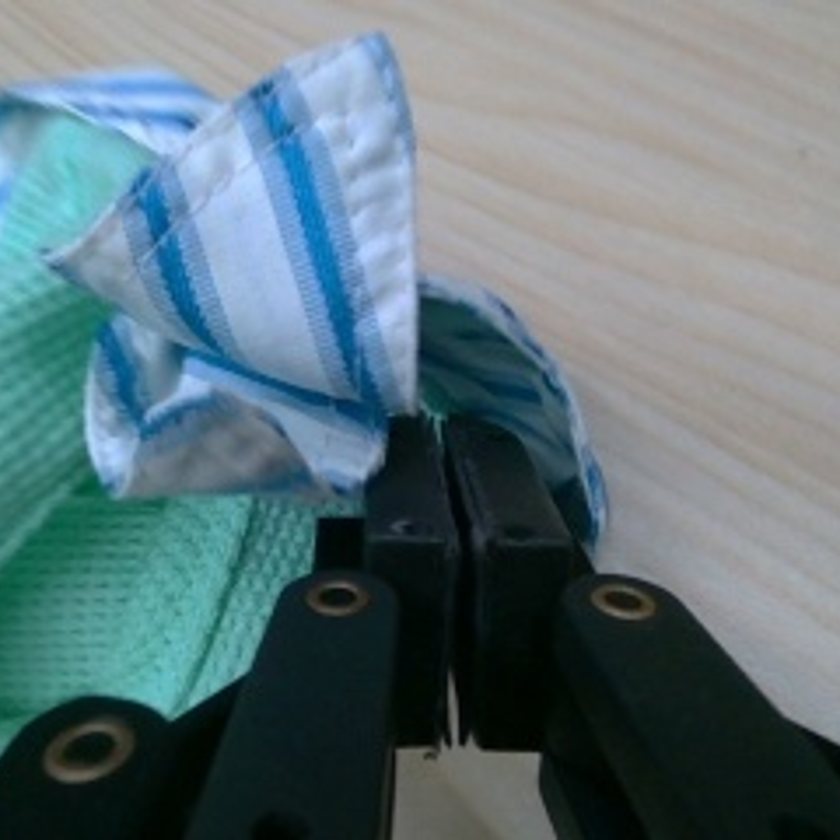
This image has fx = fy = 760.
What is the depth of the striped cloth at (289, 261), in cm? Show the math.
Actual size ≈ 4.7 cm
Edge pixels: (267, 492), (309, 53)
Apparent size = √((309 − 267)² + (492 − 53)²) = 441 px
Depth = focal length × actual size ÷ apparent size = 760 × 4.7 ÷ 441 = 8.1 cm
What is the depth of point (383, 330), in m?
0.08
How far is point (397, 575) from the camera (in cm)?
7.3
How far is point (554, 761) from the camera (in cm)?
7.1
